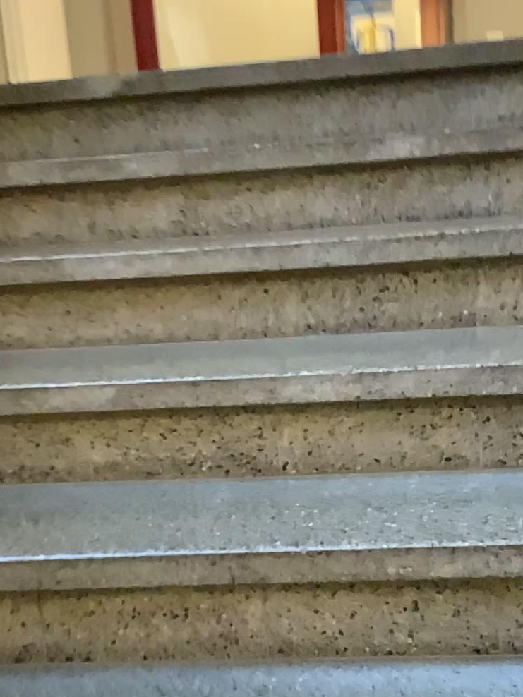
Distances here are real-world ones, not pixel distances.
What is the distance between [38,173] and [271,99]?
0.52 m

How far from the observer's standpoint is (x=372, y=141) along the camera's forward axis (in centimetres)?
225

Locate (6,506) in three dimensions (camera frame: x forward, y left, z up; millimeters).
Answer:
(1669, 377, -234)

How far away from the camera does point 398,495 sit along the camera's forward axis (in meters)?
1.50

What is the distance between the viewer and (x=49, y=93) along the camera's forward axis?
2.68 meters

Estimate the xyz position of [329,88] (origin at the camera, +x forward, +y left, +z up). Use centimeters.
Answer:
(249, -15, 56)

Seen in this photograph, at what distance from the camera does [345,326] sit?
1.94 meters

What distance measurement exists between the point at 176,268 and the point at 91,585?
751 mm

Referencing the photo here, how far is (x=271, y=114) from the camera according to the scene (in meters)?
2.44

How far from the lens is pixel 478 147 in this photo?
7.10 ft

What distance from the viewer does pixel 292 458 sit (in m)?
1.71

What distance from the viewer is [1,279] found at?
7.00 ft

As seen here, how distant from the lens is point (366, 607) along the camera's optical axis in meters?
1.43

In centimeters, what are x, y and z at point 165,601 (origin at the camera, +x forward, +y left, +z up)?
(147, 13, -33)
